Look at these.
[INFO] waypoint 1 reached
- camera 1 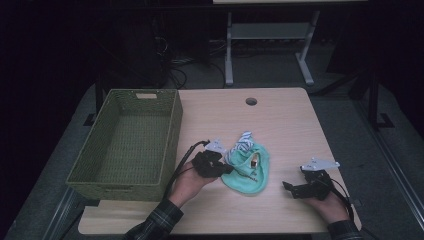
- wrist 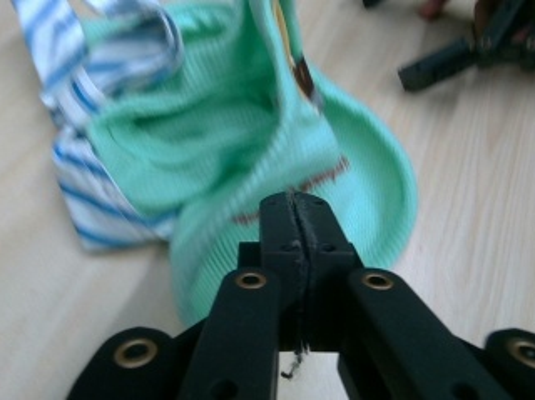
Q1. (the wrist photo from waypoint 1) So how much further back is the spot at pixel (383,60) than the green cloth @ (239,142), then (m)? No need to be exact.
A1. My estimate is 0.09 metres.

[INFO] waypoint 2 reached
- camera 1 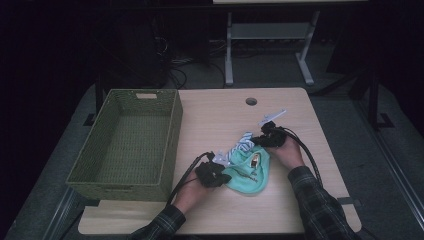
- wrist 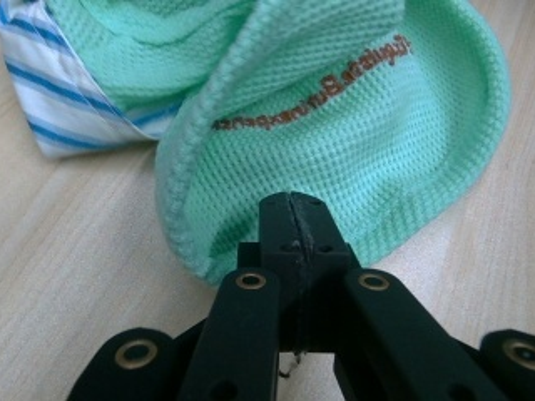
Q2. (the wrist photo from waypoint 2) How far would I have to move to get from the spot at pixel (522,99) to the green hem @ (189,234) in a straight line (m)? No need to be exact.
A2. Estimated: 0.15 metres.

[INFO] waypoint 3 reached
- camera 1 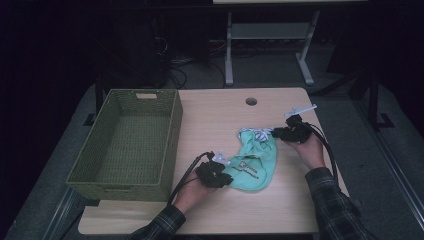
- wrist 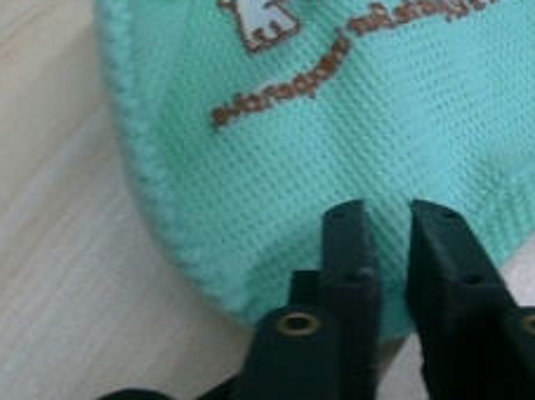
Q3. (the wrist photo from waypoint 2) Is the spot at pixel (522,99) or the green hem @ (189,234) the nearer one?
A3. The green hem @ (189,234).

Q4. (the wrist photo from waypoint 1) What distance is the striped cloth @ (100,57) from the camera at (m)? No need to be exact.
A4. Close to 0.17 metres.

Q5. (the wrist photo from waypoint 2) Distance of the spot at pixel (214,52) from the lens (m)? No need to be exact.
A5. Close to 0.12 metres.

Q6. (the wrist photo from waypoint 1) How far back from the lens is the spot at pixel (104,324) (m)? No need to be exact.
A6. 0.14 metres or so.

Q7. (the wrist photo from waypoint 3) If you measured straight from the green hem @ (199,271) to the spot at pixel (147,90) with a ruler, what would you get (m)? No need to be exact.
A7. Roughly 0.04 metres.

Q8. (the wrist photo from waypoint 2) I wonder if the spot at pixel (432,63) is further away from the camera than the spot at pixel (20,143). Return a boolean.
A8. true

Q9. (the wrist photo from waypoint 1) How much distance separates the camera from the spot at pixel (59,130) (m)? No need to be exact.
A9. 0.18 metres from the camera.

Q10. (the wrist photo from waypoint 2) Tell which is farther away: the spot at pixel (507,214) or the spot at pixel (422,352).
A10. The spot at pixel (507,214) is the farther one.

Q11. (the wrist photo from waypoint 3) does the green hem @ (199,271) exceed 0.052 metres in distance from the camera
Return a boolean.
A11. true

